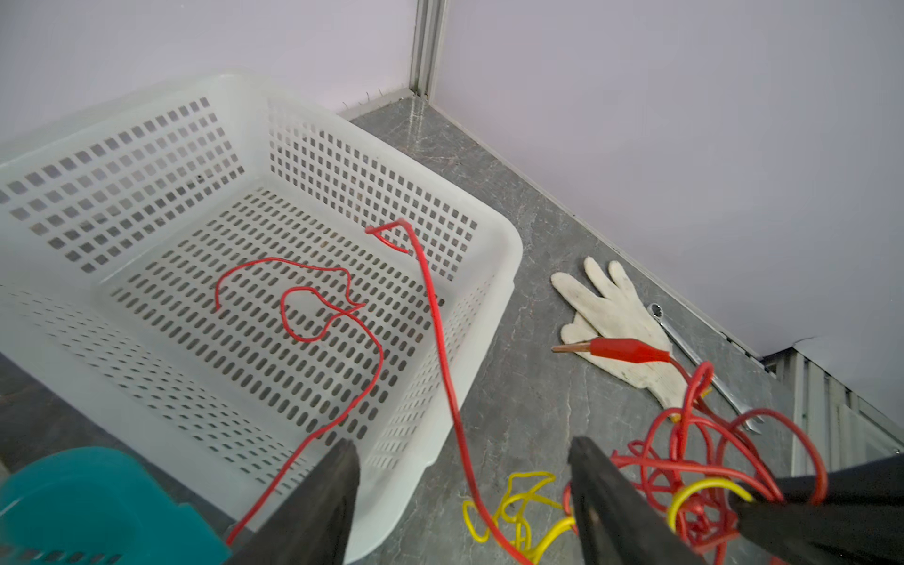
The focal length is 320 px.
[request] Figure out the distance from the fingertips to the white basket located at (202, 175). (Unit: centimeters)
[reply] Close to 37.8 cm.
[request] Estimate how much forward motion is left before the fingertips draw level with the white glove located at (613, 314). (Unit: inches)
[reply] Looks like 10.4 in.
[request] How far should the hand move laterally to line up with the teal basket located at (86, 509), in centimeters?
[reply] For the teal basket located at (86, 509): 18.3 cm left.
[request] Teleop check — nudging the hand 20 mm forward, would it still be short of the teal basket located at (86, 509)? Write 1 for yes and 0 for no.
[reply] 1
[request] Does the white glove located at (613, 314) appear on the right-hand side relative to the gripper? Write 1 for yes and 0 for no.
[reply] 1
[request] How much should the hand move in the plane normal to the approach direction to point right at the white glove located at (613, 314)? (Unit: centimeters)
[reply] To line the gripper up with the white glove located at (613, 314) in its own frame, it should move 19.4 cm right and 12.3 cm down.
